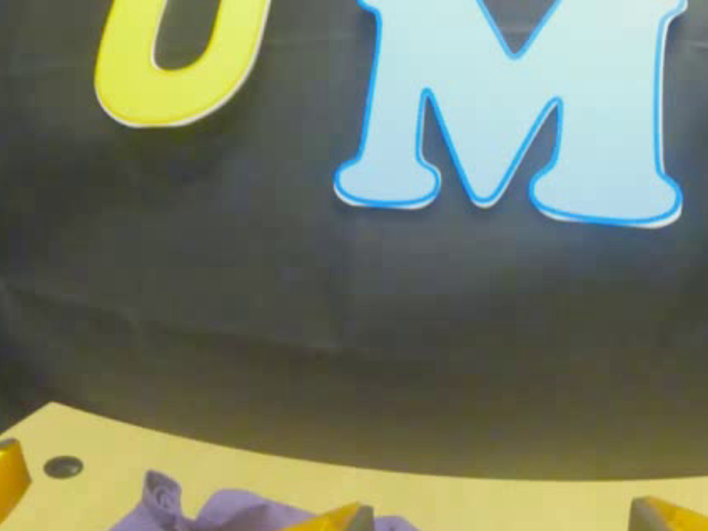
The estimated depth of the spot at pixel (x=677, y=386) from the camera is 0.478 meters.
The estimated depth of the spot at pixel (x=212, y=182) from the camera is 0.591 meters.
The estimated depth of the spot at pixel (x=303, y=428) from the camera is 0.603 meters.
